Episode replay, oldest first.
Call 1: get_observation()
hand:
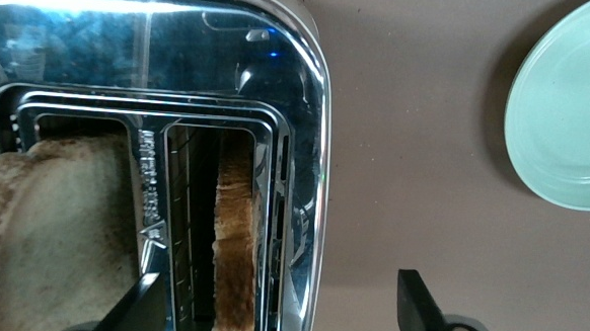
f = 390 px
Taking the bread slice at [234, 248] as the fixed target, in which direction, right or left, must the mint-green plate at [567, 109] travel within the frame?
left
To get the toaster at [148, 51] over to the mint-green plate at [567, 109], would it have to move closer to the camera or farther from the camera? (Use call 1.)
farther
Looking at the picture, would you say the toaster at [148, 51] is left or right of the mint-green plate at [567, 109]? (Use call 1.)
left
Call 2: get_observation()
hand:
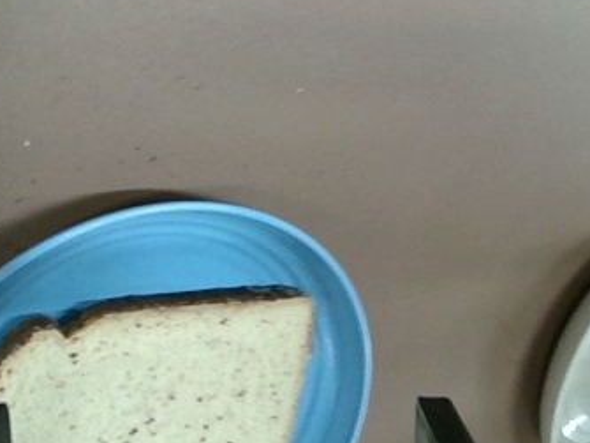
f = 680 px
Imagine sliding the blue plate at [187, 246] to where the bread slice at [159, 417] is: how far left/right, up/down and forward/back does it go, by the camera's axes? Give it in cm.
left 1.1, then down 6.6, then back 0.3
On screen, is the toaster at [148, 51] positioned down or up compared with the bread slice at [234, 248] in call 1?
up
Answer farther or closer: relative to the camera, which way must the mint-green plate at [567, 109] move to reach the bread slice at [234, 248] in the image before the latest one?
closer
